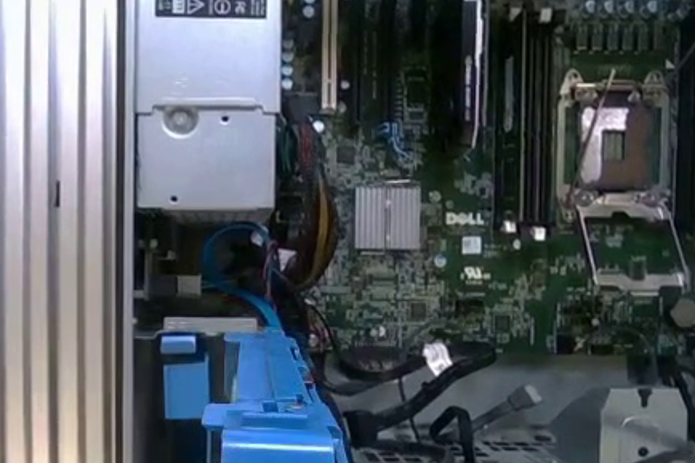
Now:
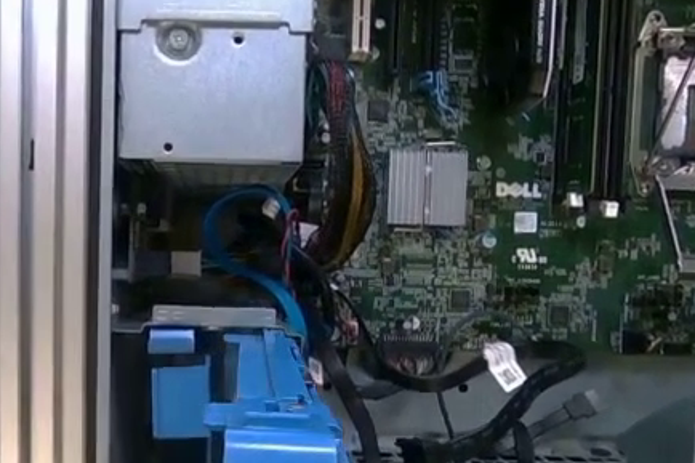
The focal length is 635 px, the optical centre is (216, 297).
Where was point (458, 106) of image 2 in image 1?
[412, 149]
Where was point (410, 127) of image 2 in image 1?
[373, 167]
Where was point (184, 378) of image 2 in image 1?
[190, 373]
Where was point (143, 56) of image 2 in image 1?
[155, 132]
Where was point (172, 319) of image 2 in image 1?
[178, 328]
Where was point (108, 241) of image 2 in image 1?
[130, 271]
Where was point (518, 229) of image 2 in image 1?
[465, 251]
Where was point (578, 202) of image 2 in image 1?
[512, 228]
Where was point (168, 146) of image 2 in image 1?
[174, 198]
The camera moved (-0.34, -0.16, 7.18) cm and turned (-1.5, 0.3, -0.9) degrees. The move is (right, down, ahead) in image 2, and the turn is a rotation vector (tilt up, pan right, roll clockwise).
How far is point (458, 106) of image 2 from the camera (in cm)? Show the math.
Same point in image 1: (412, 149)
Lens distortion: small
With the camera's turn undone = (412, 149) rotated by (1.5, -0.3, 0.9) degrees = (412, 135)
Shift in x = 412 − 458 = -46 px
Pixels from centre = 412 − 216 = 196 px
Depth = (focal length × move right − pixels from centre × move ahead) ÷ shift = (635 × (-0.34) − 196 × 7.18) ÷ (-46) = (-215.9 − 1407.28) ÷ (-46) = -1623.18 ÷ (-46) = 35.3 cm
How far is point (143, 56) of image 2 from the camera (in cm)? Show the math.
Same point in image 1: (155, 132)
Lens distortion: small
With the camera's turn undone = (155, 132) rotated by (1.5, -0.3, 0.9) degrees = (154, 113)
Shift in y = 113 − 56 = 57 px
Pixels from centre = 113 − 297 = -184 px
Depth = (focal length × move down − pixels from centre × move ahead) ÷ shift = (635 × (-0.16) − (-184) × 7.18) ÷ 57 = (-101.6 − (-1321.12)) ÷ 57 = 1219.52 ÷ 57 = 21.4 cm
